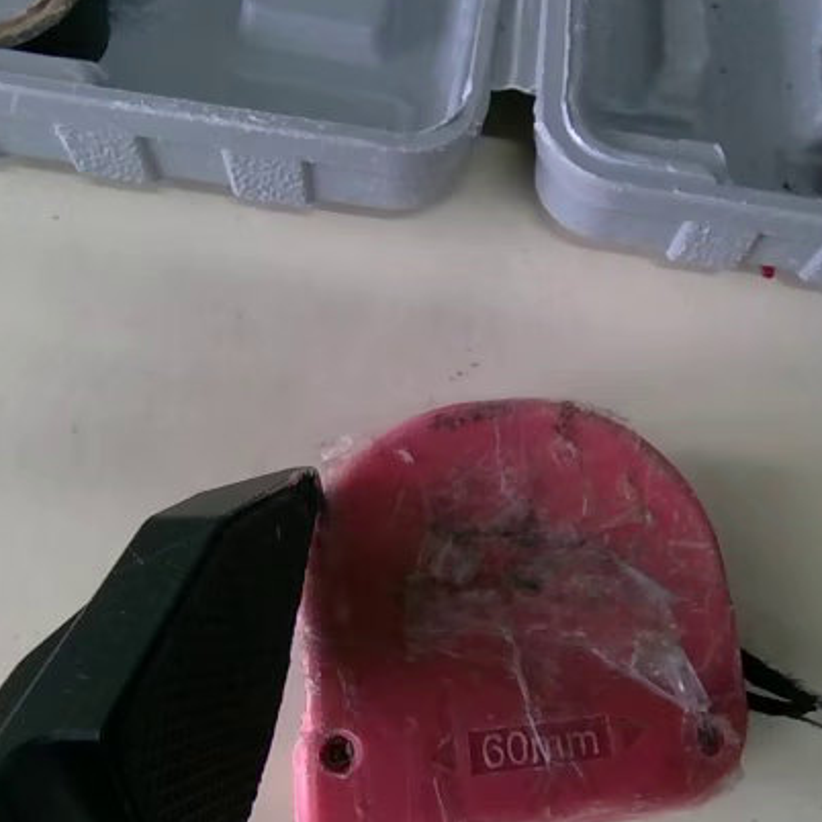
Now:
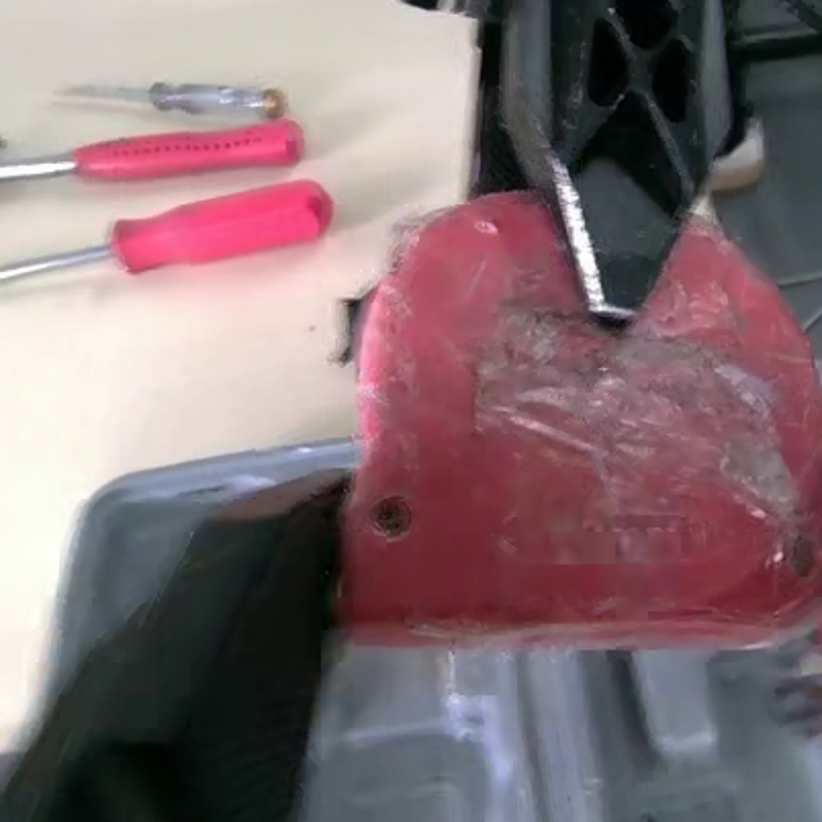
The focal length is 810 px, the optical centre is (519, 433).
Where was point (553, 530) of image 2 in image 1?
moved
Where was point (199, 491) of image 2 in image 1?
out of view
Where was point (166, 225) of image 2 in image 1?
out of view
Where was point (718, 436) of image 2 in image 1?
moved
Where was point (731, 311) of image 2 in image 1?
moved
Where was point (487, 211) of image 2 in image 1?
moved
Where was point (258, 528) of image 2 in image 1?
on the gripper
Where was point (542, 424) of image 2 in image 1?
moved
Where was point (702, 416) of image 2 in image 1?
moved
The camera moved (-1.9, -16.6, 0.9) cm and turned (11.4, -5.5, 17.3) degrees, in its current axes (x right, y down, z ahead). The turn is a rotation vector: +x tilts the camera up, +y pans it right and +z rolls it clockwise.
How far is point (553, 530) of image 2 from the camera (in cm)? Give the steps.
In image 1: it moved, so can't triangulate
Estimated depth ≈ 8.9 cm
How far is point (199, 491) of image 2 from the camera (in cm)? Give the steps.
In image 1: out of view, so can't triangulate
Estimated depth ≈ 23.7 cm
